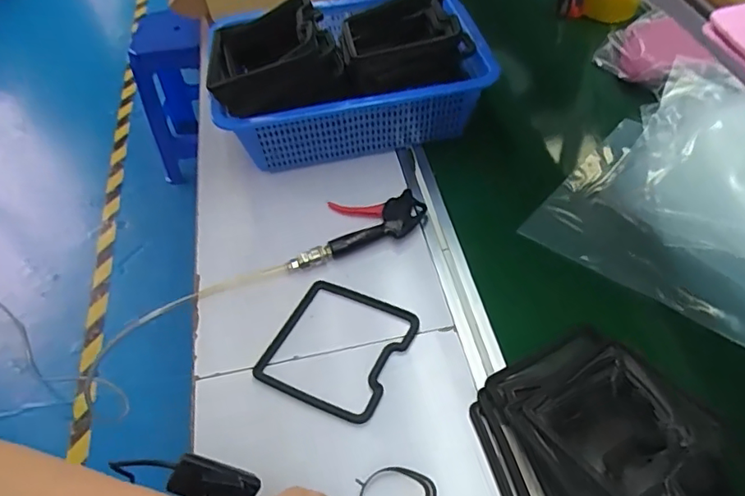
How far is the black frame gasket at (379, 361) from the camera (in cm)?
62.7
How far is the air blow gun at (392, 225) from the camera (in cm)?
73.3
